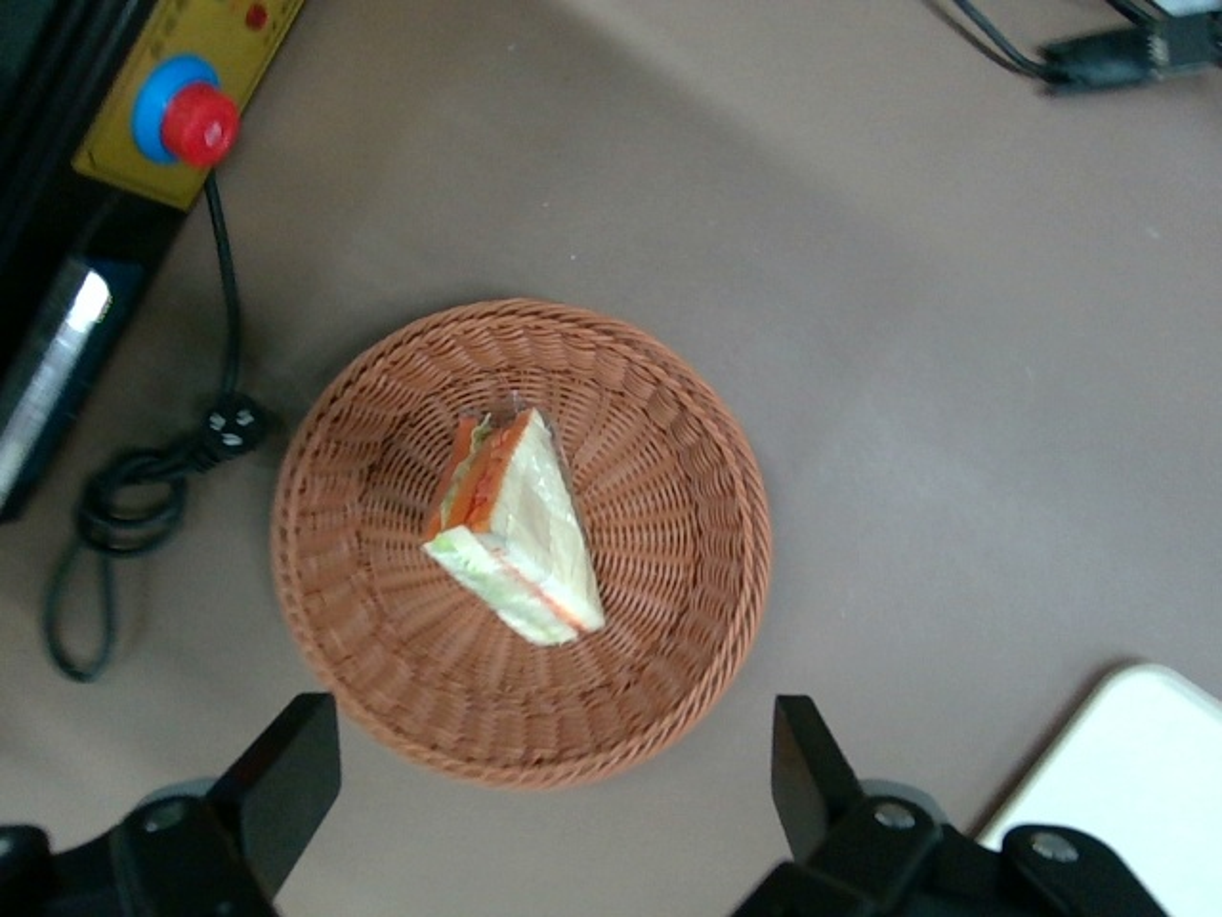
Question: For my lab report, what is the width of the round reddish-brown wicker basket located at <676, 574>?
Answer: 0.290 metres.

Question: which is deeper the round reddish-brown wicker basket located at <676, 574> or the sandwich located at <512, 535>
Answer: The round reddish-brown wicker basket.

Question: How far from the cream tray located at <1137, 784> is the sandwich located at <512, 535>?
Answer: 0.475 metres.

